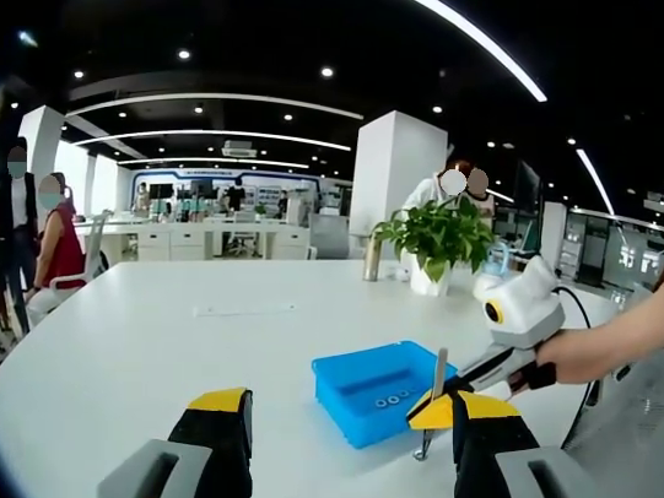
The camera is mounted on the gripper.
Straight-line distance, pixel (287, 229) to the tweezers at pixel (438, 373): 268 cm.
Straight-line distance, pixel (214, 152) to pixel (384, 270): 528 cm.
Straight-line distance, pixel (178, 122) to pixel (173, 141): 102 cm.
